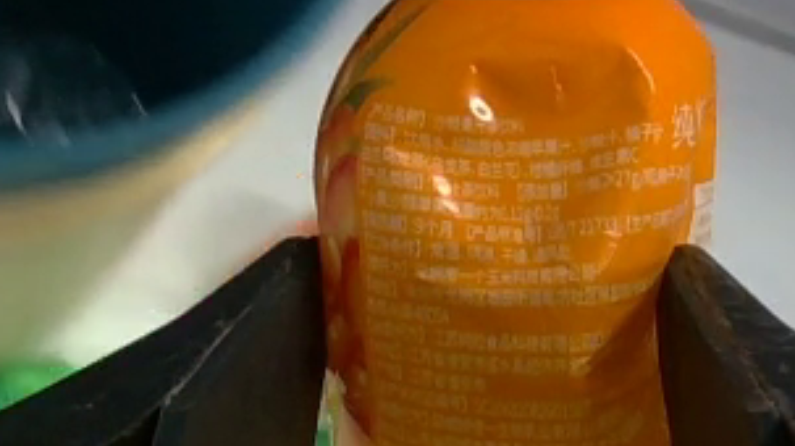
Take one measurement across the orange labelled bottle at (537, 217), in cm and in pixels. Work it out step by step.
Actual span: about 5.2 cm
Edge pixels: (321, 217), (709, 217)
Apparent span = 709 - 321 = 388 px
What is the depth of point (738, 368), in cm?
9.6
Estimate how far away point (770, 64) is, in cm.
86.6
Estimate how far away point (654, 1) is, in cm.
13.6
